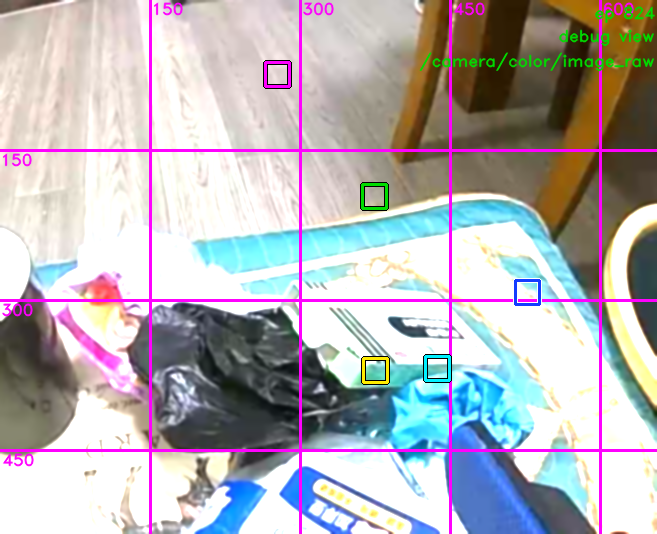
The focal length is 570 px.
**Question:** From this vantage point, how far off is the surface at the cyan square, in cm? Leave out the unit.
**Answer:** 29.7

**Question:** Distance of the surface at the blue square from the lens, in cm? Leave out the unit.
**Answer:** 40.9

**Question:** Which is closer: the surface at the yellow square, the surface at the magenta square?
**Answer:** surface at the yellow square

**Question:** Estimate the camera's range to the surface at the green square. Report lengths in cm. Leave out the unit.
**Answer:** 84.5

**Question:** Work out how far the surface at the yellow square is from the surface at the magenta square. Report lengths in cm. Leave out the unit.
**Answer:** 93.0

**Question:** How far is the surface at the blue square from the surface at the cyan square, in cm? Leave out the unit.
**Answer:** 14.8

